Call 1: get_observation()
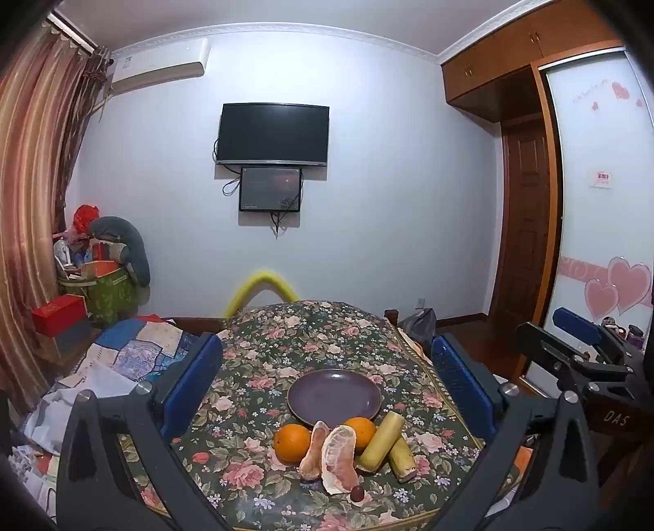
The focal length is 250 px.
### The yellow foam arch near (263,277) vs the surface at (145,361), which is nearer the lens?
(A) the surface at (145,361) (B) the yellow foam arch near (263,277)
A

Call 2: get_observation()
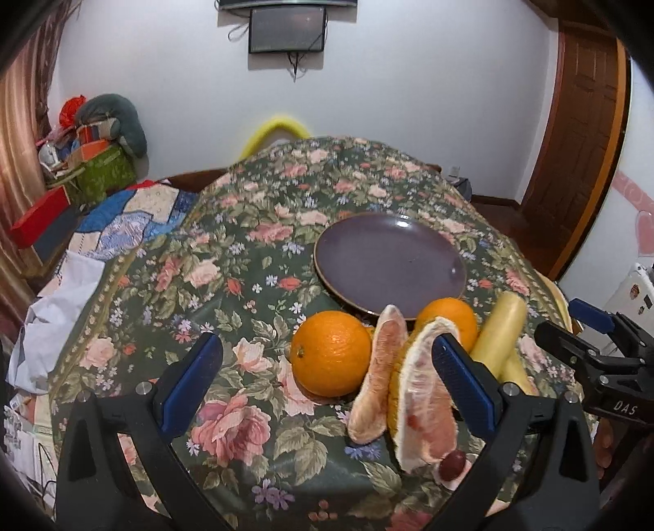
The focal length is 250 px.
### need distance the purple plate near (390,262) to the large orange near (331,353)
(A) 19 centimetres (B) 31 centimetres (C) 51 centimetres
A

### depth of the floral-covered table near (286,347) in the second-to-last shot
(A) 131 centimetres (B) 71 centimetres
B

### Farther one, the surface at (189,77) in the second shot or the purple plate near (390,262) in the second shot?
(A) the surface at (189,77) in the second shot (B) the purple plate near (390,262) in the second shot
A

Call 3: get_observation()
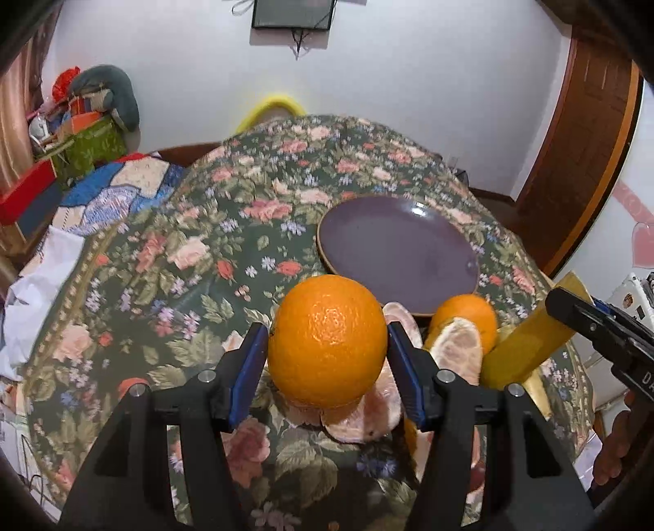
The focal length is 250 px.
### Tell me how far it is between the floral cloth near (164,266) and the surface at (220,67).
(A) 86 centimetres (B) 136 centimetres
B

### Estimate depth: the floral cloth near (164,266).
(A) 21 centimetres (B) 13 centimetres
A

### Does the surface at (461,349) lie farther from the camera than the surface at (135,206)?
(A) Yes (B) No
B

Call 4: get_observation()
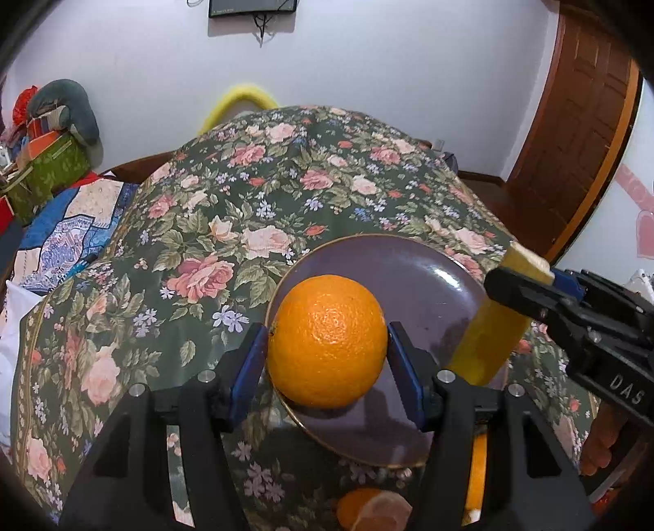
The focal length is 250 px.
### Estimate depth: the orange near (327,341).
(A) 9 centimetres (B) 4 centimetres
A

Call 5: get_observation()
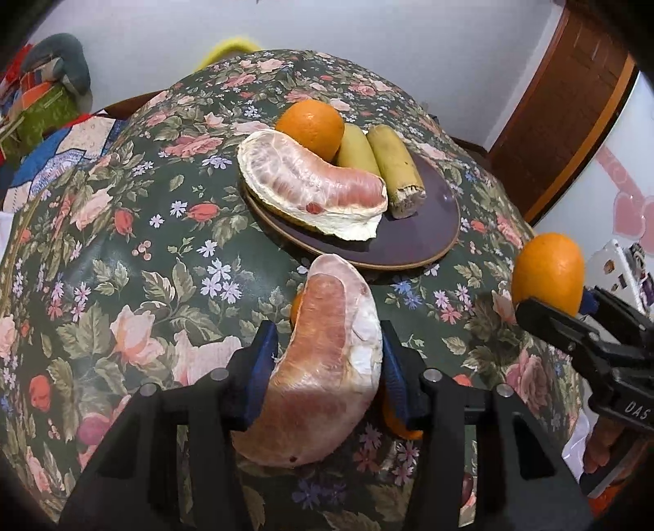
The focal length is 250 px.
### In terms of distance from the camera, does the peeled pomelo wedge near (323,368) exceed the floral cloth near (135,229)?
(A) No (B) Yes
A

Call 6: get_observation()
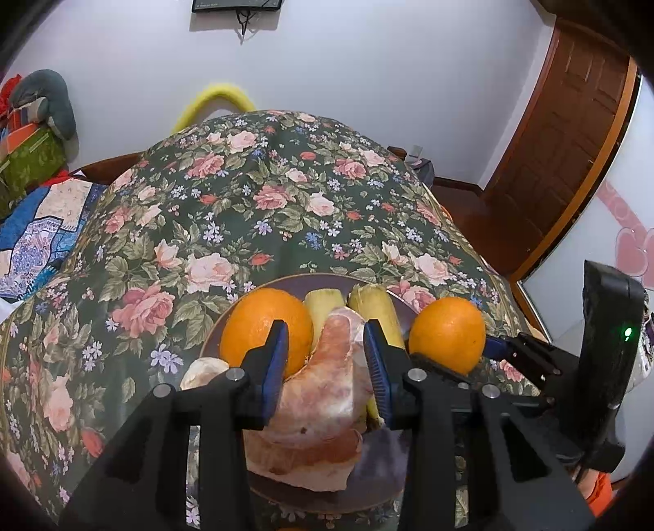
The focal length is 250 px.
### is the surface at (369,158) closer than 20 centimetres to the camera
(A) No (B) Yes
A

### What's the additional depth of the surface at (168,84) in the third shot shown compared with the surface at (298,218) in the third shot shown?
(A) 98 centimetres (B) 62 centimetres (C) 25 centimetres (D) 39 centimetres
B

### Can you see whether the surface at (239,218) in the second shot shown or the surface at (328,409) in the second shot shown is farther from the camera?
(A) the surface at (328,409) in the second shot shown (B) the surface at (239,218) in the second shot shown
B

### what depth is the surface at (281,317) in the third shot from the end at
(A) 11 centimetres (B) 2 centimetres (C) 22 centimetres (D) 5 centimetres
A

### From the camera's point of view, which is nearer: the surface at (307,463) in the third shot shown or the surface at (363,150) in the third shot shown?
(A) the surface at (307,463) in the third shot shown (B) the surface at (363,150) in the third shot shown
A

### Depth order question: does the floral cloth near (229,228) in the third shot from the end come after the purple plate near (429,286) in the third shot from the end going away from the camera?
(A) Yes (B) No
A

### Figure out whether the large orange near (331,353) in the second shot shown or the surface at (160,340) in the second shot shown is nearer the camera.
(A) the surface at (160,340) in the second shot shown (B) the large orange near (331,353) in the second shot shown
B

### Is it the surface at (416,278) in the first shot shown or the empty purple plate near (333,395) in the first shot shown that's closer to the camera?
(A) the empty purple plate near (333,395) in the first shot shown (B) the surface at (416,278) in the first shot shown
A

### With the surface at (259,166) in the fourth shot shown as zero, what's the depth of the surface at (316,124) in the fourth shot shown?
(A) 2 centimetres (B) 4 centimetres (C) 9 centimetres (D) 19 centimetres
C

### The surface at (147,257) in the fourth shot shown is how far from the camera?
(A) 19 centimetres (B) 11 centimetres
A

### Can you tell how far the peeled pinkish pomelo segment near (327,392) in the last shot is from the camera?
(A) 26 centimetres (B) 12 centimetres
B

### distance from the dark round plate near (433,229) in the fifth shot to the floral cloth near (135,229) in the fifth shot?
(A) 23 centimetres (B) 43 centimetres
A

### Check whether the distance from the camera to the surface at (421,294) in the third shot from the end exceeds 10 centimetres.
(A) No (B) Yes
B

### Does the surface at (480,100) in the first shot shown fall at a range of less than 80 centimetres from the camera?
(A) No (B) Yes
A

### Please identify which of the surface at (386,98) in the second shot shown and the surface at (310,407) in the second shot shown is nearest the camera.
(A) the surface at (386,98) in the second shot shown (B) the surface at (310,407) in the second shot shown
B

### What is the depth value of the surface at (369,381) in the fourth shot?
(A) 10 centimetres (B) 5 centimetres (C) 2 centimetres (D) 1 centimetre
A

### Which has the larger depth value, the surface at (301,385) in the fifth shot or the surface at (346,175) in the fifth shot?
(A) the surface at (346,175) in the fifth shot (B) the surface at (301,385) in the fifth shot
A

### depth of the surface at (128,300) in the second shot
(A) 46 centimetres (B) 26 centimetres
B

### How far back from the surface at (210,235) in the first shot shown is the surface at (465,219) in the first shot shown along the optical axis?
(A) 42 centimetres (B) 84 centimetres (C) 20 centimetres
A

